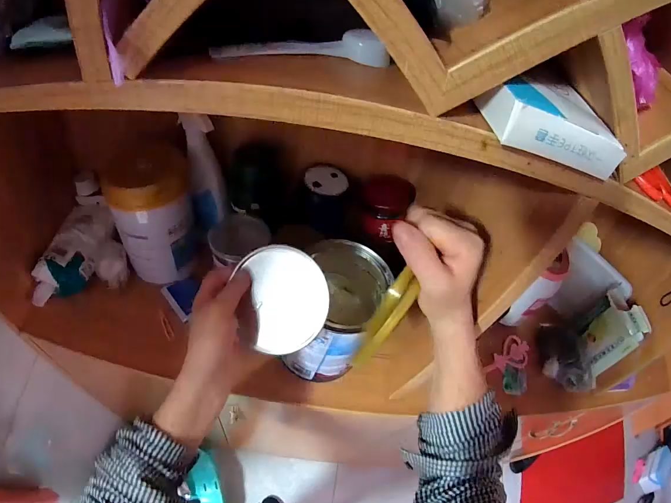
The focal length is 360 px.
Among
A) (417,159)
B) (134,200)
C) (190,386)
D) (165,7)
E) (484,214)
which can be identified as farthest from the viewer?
(417,159)

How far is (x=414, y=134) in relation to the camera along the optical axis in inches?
6.94

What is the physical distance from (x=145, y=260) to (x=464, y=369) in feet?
1.527

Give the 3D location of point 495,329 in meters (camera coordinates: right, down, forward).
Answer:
(0.320, 0.149, 0.646)

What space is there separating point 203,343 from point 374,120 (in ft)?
0.822

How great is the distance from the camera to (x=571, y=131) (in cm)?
15.3

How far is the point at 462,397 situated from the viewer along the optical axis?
0.300 m

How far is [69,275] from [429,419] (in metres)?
0.569

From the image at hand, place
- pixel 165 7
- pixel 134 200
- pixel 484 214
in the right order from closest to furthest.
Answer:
pixel 165 7 < pixel 484 214 < pixel 134 200

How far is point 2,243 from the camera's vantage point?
0.403m

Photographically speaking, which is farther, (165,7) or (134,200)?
(134,200)

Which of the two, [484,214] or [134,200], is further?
[134,200]

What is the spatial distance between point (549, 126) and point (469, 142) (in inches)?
1.82

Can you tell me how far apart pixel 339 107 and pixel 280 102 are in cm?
2.9

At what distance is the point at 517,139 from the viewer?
0.158m

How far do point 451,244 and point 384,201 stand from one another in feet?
1.035

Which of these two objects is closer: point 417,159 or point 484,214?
point 484,214

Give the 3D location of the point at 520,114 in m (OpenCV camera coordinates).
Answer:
(0.092, -0.062, 0.148)

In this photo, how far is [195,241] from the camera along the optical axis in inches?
22.11

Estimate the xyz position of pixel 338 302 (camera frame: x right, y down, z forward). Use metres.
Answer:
(0.006, 0.077, 0.551)

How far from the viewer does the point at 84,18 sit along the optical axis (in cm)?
11.7

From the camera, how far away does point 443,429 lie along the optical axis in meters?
0.313

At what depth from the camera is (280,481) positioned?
3.729 ft
